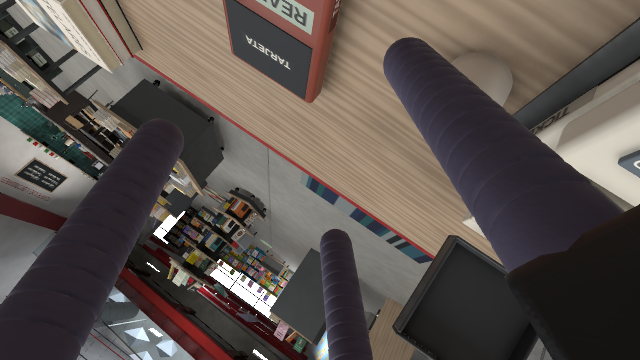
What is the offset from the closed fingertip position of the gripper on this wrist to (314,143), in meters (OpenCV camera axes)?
(-0.002, -0.057, 0.464)

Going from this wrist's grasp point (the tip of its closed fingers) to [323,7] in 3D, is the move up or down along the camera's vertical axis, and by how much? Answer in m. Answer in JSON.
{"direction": "up", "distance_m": 0.148}

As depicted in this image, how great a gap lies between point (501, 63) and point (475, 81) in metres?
0.035

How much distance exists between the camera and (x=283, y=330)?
5.685 meters

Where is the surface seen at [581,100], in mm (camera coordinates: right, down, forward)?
(197, -60, 240)

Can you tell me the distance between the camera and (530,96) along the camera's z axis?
28.7 centimetres

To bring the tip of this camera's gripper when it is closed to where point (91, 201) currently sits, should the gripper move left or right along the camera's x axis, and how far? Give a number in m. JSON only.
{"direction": "left", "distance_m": 0.051}

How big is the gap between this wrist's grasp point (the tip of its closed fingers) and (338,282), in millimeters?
60

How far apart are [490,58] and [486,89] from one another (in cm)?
3.5

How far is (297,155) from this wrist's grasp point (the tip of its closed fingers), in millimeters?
559

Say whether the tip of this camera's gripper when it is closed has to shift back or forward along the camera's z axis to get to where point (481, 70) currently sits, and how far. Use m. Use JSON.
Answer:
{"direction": "forward", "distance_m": 0.129}

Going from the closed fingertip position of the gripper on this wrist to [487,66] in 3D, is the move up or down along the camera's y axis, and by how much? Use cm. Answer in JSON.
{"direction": "up", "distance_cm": 8.4}

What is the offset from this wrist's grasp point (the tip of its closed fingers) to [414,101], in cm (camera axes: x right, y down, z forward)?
(3.3, -0.8, -5.7)

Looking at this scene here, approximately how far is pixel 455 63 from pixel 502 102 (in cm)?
5.4

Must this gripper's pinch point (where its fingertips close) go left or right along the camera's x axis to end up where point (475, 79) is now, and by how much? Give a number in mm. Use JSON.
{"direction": "right", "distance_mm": 138}

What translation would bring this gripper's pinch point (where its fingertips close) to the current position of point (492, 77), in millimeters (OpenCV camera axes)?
(153, -74, 127)

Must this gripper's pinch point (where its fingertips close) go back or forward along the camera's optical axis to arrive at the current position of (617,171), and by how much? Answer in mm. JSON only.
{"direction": "forward", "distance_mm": 72}

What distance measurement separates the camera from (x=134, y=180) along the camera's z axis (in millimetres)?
93

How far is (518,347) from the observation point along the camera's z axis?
35.2 cm

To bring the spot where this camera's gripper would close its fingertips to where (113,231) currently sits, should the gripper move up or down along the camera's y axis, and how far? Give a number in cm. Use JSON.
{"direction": "down", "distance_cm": 2.5}
